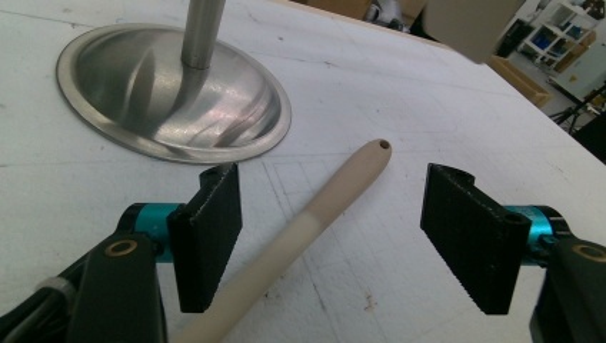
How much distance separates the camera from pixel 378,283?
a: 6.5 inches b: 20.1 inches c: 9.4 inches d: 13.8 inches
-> a
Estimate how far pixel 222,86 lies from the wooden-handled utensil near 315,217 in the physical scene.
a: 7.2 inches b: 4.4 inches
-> b
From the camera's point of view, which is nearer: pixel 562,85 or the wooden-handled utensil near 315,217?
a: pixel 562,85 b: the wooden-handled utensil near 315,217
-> b
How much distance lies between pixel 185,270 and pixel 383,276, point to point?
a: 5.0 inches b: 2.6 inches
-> a
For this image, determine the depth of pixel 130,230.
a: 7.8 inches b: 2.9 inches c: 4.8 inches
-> b
